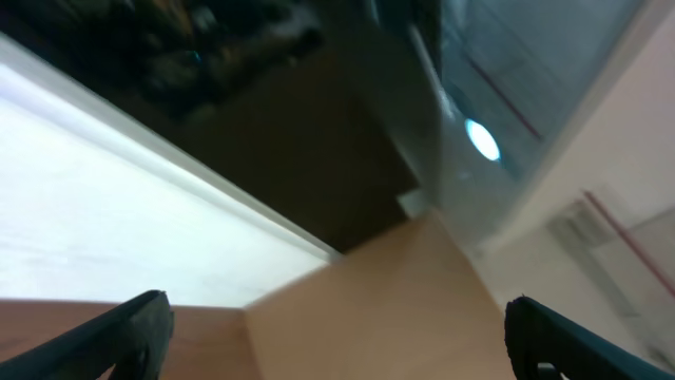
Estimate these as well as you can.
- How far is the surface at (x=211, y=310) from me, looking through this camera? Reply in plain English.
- Measured from the camera, the surface at (x=211, y=310) is 3.4 ft away.
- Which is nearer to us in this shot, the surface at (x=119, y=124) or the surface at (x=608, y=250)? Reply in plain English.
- Between the surface at (x=119, y=124) and the surface at (x=608, y=250), the one closer to the camera is the surface at (x=119, y=124).
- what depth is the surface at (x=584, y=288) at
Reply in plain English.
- The surface at (x=584, y=288) is at a depth of 9.9 ft.
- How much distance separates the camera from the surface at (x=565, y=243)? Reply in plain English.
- From the lens, the surface at (x=565, y=243) is about 10.3 ft away.
